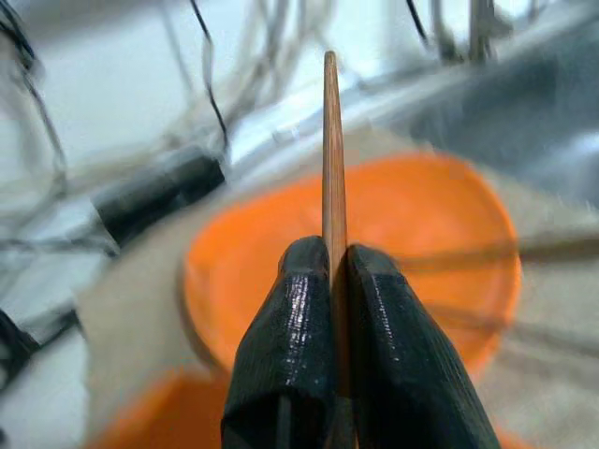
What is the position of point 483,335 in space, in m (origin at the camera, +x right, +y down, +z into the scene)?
(0.089, 0.055, 0.188)

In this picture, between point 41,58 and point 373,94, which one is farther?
point 373,94

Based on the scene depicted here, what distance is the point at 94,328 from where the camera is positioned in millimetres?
277

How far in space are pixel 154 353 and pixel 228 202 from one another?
17.6 cm

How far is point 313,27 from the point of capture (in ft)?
1.520

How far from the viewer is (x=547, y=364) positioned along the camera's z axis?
6.83 inches

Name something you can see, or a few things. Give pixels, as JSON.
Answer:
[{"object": "chopstick", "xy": [329, 159]}]

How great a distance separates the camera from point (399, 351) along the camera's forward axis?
61 mm

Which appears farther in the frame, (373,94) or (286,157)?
(373,94)

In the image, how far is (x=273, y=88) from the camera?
47.3 cm

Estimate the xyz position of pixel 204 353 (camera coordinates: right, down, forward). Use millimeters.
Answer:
(-62, 81, 237)

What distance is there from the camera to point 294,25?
0.451 m

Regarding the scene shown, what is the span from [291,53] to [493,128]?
29.1 cm

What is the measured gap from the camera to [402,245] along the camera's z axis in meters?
0.261

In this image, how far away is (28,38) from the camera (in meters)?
0.344

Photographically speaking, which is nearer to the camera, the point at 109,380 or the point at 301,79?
the point at 109,380

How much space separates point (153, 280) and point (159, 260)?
0.023m

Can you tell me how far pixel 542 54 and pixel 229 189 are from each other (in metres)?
0.460
